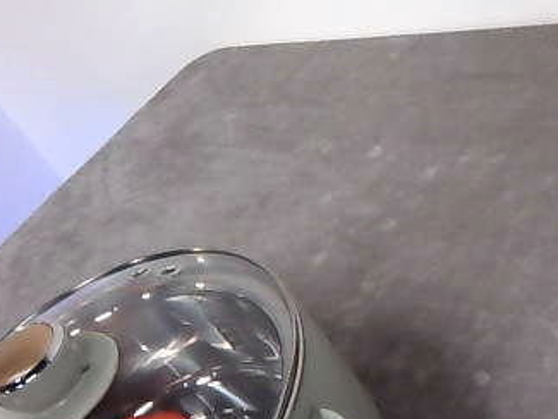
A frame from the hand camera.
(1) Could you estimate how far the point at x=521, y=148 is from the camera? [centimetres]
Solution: 64.2cm.
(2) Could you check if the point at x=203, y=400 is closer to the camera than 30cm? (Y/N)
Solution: N.
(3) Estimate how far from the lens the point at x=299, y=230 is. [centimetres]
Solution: 70.2cm.
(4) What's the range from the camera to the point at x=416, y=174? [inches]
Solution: 26.9in.
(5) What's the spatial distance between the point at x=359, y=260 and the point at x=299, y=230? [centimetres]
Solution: 8.7cm.
